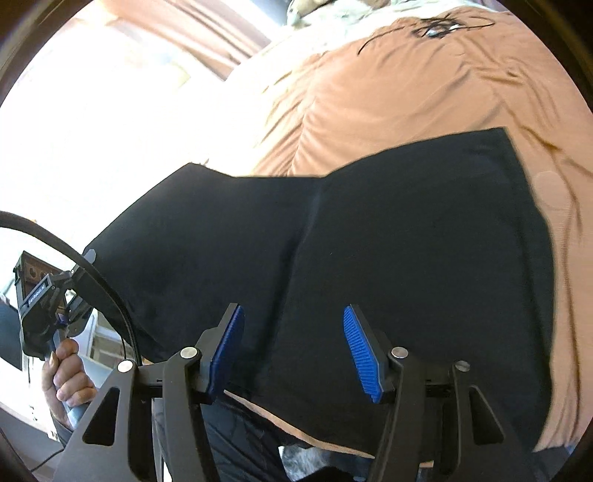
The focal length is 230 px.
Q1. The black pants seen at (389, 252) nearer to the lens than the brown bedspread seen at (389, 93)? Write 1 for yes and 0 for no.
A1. 1

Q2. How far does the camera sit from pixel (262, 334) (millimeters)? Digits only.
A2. 201

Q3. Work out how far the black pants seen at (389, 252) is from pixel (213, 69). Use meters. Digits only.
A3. 1.375

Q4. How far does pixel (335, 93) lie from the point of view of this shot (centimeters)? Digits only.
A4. 35.5

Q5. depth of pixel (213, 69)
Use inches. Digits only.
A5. 36.8

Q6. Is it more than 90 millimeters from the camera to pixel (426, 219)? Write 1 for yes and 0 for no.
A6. 1

